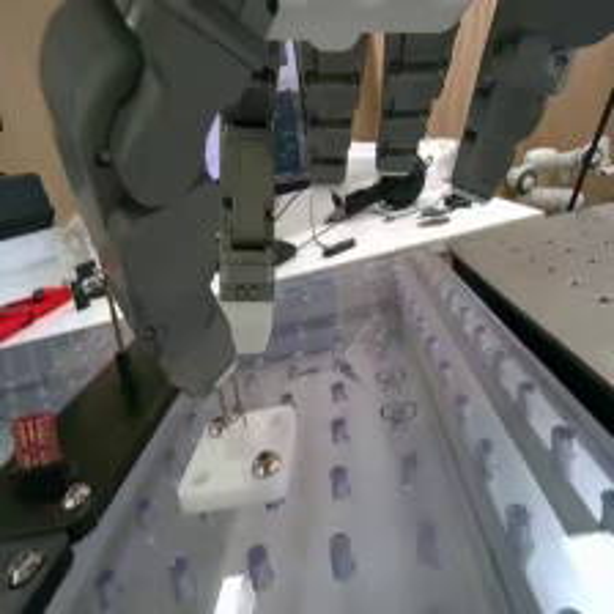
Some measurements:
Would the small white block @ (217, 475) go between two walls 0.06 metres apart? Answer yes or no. yes
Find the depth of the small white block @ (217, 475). 0.134 metres
